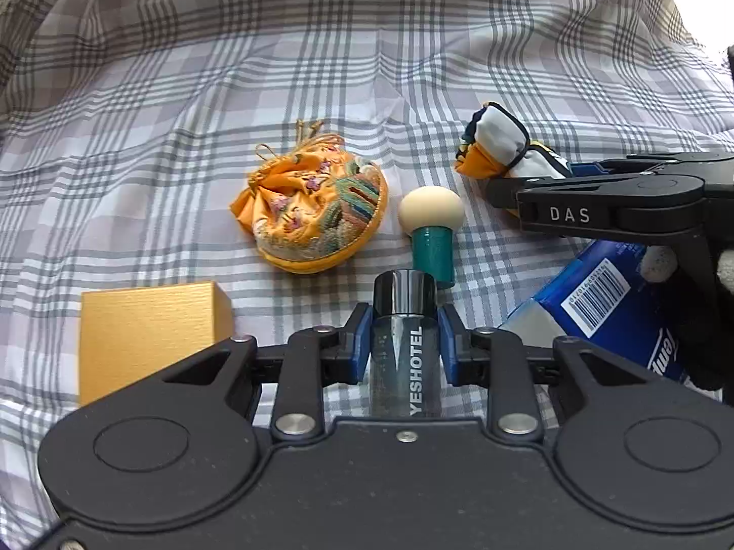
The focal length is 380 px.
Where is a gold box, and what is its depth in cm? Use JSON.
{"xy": [147, 335], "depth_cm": 14.5}
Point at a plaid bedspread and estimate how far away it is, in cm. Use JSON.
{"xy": [355, 47], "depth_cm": 34.2}
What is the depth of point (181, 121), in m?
0.250
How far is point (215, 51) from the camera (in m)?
0.320
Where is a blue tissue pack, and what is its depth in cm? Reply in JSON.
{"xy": [603, 310], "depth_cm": 15.9}
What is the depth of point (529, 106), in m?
0.329
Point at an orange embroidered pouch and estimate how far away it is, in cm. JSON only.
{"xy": [314, 211], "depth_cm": 18.4}
